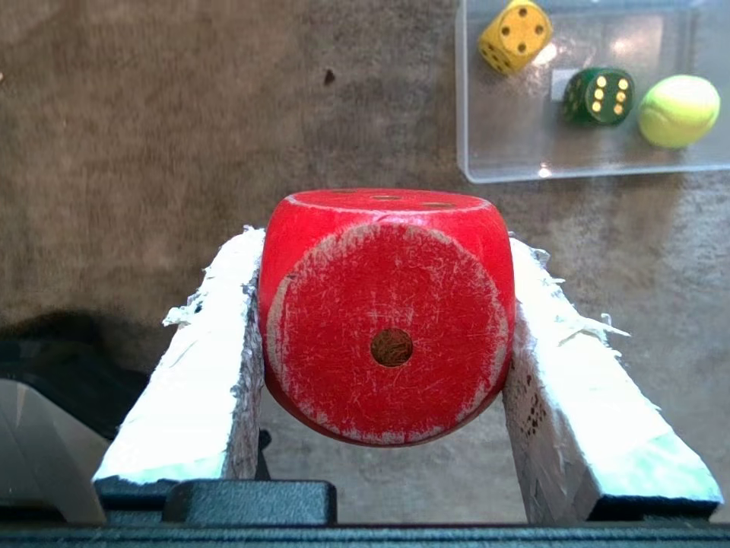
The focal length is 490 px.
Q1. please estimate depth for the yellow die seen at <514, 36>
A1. 46.9 centimetres

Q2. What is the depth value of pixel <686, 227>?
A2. 57.0 centimetres

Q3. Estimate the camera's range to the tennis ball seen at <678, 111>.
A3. 48.9 centimetres

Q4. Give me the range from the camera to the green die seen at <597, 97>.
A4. 48.3 centimetres

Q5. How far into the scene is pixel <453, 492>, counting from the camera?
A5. 61.8 centimetres

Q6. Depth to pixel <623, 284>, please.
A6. 57.8 centimetres

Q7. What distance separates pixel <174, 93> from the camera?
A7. 51.8 centimetres

